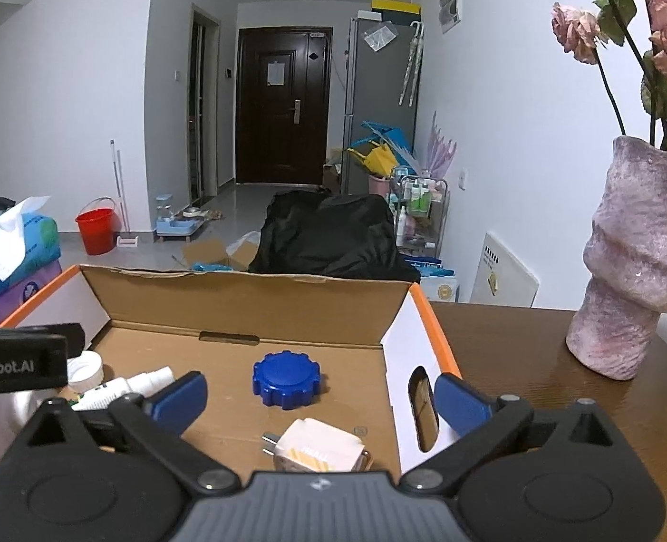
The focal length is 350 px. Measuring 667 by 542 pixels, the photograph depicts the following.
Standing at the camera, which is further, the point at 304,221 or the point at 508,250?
the point at 304,221

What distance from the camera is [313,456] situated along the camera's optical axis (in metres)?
0.165

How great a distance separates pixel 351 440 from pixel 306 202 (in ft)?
4.047

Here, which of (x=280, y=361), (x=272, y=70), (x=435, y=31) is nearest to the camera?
(x=280, y=361)

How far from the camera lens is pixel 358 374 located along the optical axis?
0.937 feet

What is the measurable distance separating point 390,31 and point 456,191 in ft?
5.158

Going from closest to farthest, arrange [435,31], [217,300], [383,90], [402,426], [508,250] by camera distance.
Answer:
[402,426] < [217,300] < [508,250] < [435,31] < [383,90]

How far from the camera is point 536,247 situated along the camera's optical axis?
2.991ft

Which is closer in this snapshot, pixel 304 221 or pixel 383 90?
pixel 304 221

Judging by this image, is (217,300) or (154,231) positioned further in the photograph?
(154,231)

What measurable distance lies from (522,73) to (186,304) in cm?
122.0

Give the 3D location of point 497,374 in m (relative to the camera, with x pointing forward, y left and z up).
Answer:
(0.294, -0.153, -0.094)

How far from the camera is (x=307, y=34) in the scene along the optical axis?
365.2 centimetres

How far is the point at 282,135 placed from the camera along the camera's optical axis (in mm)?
4235

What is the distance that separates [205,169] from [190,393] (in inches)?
152.79

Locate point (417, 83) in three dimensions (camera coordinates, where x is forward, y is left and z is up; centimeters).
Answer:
(242.2, -65.7, 145.7)

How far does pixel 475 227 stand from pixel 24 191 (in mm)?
3487

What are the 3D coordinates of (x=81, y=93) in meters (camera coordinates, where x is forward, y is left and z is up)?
(1.936, 1.898, 1.401)

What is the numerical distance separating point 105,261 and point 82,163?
0.846 metres

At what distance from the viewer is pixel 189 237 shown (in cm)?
257.2

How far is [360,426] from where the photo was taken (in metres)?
0.233

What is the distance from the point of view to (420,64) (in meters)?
2.341

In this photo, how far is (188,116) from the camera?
2.910 meters
